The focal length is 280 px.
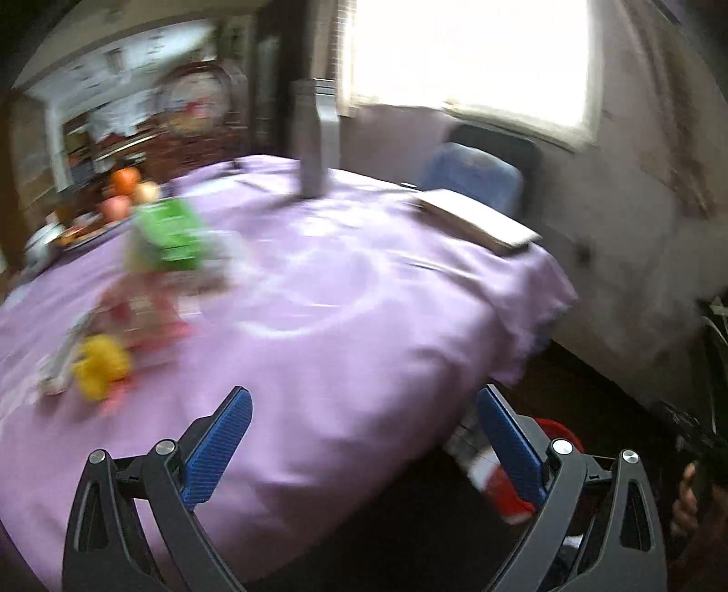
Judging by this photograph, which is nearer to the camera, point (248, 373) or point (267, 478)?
point (267, 478)

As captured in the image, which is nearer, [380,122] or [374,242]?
[374,242]

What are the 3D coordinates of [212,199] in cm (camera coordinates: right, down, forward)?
(-30.1, -21.4, 46.1)

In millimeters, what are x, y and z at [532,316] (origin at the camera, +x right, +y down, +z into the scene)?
(189, 9, 278)

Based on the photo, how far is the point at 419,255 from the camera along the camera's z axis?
0.286m

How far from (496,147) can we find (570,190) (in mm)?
323

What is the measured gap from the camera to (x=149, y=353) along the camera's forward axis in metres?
0.175

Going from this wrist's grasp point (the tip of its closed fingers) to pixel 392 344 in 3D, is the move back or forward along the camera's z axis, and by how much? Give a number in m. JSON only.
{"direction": "forward", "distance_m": 0.059}

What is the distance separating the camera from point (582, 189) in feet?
2.292

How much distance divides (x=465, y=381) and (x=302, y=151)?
0.406m

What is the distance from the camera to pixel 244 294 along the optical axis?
0.771 feet

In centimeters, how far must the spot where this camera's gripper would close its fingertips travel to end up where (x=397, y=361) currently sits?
5.1

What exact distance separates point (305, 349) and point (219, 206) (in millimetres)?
389

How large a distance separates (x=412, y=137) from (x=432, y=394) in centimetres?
128.9

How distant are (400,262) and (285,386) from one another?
0.170 m

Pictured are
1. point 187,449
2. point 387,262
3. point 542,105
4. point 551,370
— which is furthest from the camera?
point 551,370

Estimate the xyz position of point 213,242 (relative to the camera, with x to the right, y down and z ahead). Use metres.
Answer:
(-0.145, -0.063, 0.233)

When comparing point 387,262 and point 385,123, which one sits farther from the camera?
point 385,123

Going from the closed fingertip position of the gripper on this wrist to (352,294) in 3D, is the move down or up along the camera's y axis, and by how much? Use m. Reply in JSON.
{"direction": "up", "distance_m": 0.046}

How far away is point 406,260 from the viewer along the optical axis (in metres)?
0.277

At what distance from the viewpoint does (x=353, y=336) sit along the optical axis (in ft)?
0.642

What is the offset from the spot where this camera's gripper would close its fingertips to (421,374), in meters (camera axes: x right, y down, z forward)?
(0.035, 0.006, 0.041)

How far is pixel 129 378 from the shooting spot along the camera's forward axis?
15.5 centimetres

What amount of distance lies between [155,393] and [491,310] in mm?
272

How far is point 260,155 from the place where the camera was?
2.584ft

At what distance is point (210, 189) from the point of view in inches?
20.83

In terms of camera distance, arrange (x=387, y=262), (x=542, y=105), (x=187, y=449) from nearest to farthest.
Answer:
(x=187, y=449) < (x=387, y=262) < (x=542, y=105)
